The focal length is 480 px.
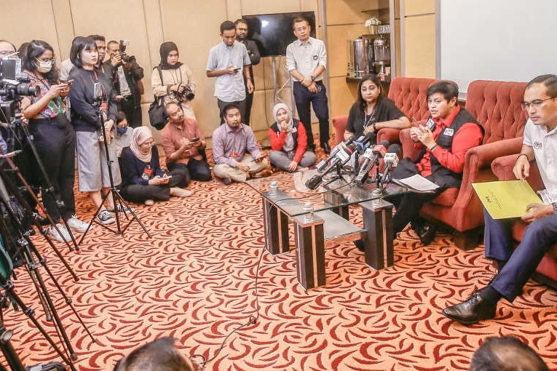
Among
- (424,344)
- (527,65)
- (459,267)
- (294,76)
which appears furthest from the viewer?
(294,76)

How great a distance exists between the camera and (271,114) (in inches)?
256

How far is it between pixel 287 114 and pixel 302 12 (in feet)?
7.28

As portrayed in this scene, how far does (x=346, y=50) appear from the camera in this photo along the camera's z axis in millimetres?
6450

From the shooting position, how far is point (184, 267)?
295 centimetres

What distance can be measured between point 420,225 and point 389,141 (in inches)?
38.2

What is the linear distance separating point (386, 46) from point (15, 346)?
485cm

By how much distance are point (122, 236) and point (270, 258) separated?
47.8 inches

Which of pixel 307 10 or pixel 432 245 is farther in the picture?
pixel 307 10

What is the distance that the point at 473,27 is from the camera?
3867 millimetres

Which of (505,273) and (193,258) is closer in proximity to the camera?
(505,273)

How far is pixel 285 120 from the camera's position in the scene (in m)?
4.73

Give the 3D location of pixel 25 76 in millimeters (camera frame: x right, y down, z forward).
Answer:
(-1627, -705, 2947)

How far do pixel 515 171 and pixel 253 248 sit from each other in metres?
1.60

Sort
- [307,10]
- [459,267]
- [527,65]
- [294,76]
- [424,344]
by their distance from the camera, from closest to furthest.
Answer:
[424,344] < [459,267] < [527,65] < [294,76] < [307,10]

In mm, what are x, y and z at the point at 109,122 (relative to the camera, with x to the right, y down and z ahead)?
(-1365, -509, 3756)

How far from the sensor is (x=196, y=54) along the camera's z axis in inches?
235

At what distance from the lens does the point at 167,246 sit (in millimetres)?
3282

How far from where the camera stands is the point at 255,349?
6.91 feet

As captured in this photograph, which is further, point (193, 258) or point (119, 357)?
point (193, 258)

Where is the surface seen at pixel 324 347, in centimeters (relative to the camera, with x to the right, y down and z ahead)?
(19, 69, 209)

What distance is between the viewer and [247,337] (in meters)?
2.20

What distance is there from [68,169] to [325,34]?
4063 mm
